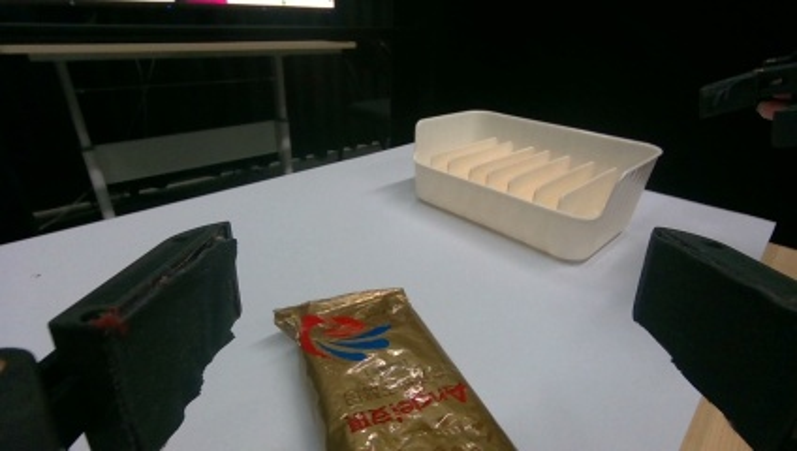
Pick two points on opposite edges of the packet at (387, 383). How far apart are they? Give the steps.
True span ≈ 7.8 cm
Edges: (320, 412), (448, 358)
Span in pixels = √((448 − 320)² + (412 − 358)²) = 139 px
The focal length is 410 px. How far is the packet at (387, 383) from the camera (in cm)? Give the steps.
Depth = focal length × true span / span in pixels = 410 × 7.8 / 139 = 23.0 cm
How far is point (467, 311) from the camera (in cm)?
31.3
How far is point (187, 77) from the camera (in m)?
1.874
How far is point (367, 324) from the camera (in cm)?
26.2
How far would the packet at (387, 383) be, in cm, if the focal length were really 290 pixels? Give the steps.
Depth = focal length × true span / span in pixels = 290 × 7.8 / 139 = 16.3 cm
